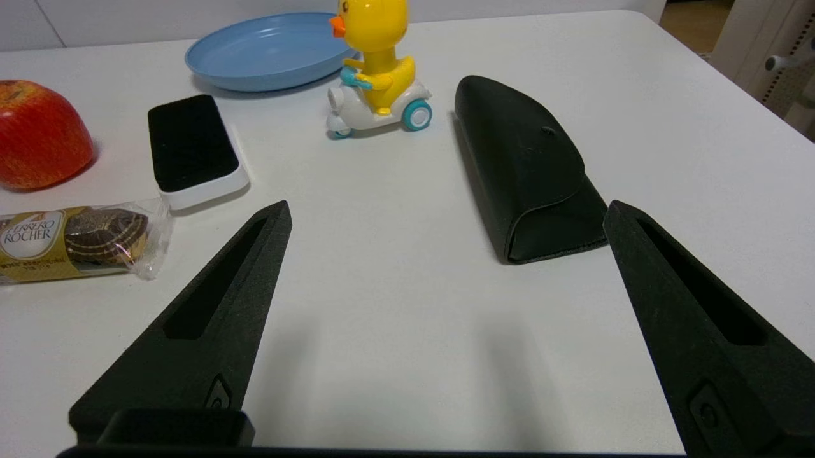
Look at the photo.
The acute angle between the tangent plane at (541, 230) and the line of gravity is 10 deg.
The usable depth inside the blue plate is 22 mm.
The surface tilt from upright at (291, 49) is 88 deg.
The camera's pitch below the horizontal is 44 deg.
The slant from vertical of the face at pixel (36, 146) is 2 deg.
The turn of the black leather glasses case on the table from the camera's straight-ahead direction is 3 deg.
